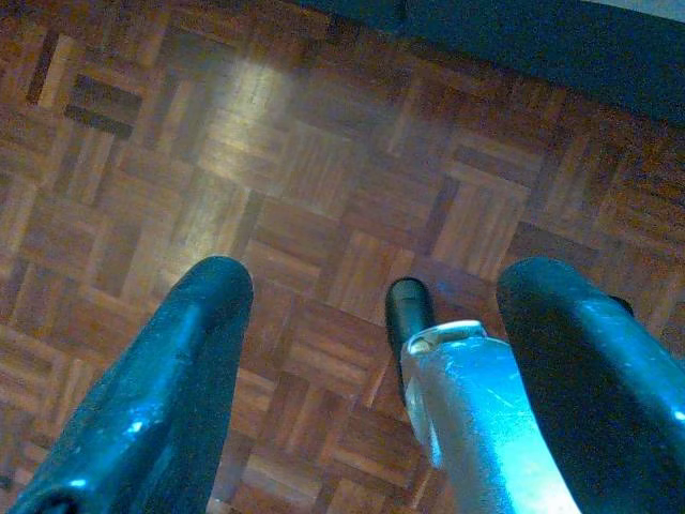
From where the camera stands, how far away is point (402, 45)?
25.21 inches

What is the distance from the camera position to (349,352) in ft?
2.188

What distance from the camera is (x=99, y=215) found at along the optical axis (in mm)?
684

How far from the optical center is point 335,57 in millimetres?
648

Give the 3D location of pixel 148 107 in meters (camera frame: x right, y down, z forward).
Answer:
(-0.304, -0.234, 0.673)

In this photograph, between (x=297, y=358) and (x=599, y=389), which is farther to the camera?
(x=297, y=358)

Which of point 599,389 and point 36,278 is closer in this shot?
point 599,389

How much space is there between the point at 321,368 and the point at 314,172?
0.983 feet

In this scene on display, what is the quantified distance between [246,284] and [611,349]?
0.234 ft

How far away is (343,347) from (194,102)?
17.33 inches

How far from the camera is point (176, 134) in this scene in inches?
26.36

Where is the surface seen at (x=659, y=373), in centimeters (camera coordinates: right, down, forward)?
(4.4, 1.6, 6.0)

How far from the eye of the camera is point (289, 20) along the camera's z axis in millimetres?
649

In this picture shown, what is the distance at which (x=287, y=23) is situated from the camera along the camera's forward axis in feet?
2.132

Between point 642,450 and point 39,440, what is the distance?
0.890 meters

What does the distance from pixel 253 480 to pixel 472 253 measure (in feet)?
1.619

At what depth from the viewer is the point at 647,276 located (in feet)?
2.085

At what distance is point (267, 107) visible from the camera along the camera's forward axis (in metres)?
0.659

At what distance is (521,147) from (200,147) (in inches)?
19.01

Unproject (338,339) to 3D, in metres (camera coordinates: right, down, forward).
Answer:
(-0.008, 0.125, 0.668)
